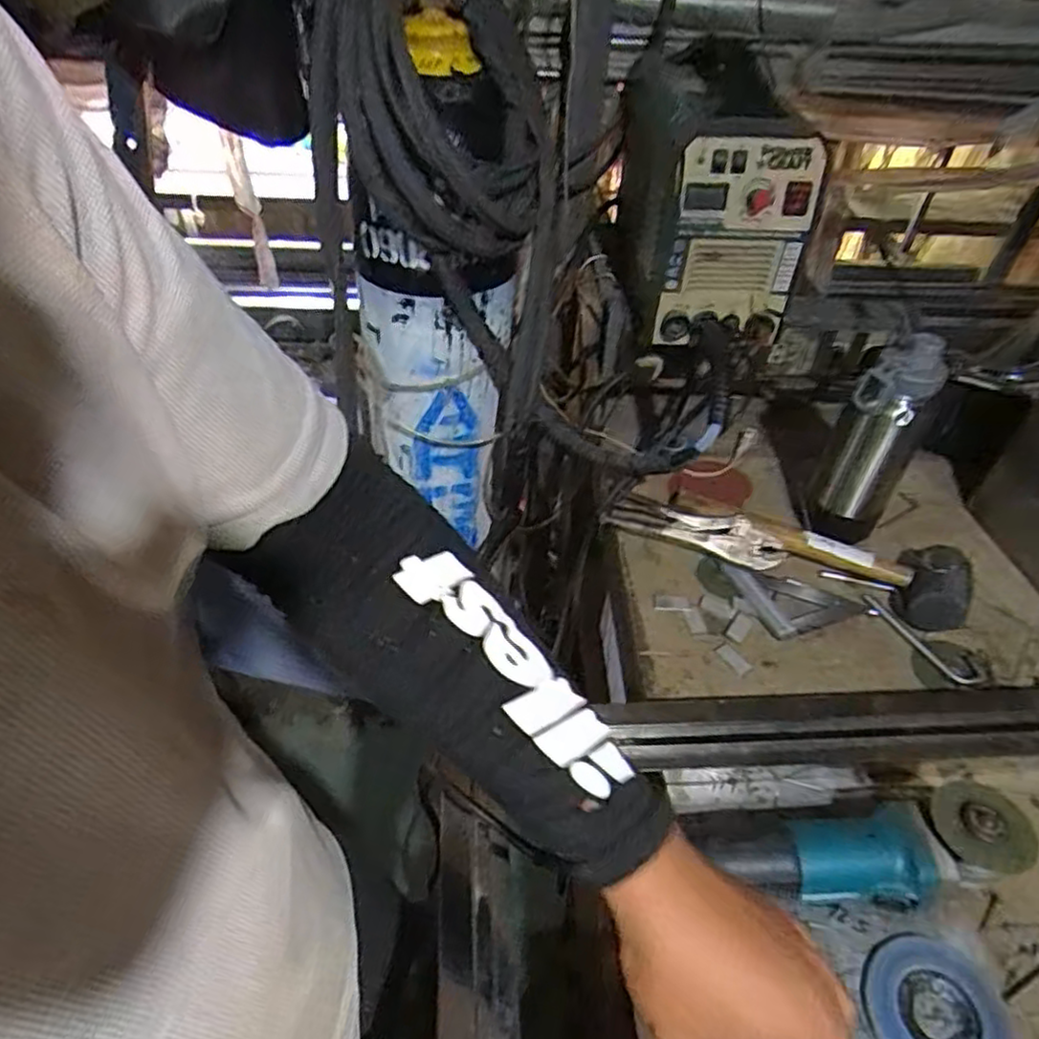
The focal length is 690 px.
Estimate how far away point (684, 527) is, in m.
0.831
